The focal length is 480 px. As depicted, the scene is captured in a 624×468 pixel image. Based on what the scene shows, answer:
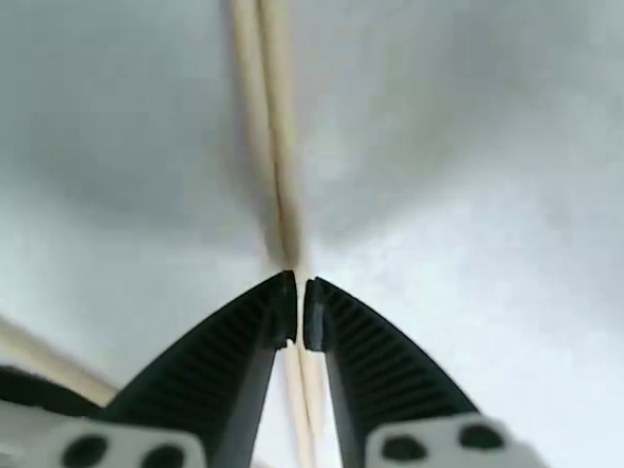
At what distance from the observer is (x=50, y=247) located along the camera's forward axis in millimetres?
134

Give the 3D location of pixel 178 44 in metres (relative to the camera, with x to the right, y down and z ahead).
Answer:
(-0.030, -0.042, 0.108)

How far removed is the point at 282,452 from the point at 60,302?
93mm

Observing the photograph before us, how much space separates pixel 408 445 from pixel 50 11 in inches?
4.47

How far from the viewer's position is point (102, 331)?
5.80 inches

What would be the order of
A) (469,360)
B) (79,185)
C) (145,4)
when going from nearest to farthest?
1. (145,4)
2. (79,185)
3. (469,360)

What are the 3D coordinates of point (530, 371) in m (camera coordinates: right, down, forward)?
(0.070, 0.044, 0.151)

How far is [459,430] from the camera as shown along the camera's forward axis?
0.260 ft

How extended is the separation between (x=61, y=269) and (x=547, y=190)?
0.440 ft

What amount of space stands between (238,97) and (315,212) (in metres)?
0.035

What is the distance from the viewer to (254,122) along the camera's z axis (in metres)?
0.116

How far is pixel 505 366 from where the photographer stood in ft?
0.493

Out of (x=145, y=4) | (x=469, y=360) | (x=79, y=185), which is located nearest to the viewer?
(x=145, y=4)

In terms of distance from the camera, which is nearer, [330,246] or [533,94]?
[533,94]

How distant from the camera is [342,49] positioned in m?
0.108

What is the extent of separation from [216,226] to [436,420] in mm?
76

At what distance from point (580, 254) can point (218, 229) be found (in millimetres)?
100

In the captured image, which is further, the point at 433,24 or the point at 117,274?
the point at 117,274

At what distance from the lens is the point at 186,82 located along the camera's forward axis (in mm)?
112

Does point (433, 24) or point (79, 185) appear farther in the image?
point (79, 185)

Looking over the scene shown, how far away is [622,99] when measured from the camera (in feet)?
0.364

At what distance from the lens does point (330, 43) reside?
4.21 inches

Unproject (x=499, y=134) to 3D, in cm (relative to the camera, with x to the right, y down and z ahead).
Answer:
(4.6, -2.4, 11.6)
